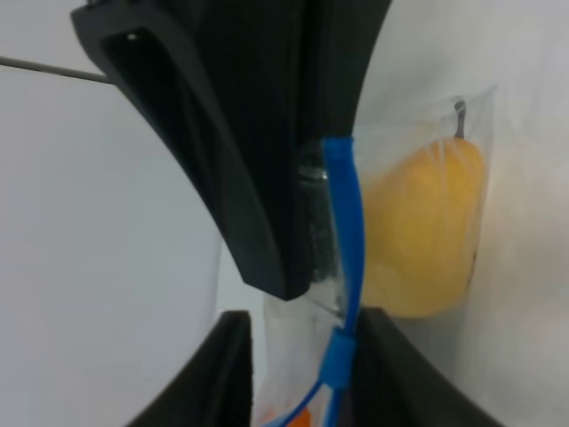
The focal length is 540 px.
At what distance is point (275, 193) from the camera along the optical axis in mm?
112

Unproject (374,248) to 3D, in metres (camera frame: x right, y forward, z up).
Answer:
(0.040, 0.253, -0.015)

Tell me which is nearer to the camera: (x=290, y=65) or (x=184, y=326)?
(x=290, y=65)

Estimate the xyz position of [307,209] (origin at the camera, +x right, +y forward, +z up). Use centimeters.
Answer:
(0.4, 11.8, 0.2)

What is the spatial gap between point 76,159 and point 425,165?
1.271 ft

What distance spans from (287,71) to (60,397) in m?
0.504

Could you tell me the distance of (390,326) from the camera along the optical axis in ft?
0.363

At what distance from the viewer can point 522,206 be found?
0.897ft

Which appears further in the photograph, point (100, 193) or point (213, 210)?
point (100, 193)

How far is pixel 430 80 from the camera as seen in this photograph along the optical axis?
1.066 ft

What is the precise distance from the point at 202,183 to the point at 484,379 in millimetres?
217

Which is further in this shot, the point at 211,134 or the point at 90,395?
the point at 90,395

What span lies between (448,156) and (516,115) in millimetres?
54

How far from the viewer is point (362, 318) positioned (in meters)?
0.114

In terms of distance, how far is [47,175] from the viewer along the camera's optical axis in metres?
0.517

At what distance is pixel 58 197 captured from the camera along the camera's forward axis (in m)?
0.519

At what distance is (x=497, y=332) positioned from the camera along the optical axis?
279 millimetres

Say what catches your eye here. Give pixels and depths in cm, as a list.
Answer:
- yellow pear [426,232]: 24.5 cm
- zipper strip [345,223]: 11.3 cm
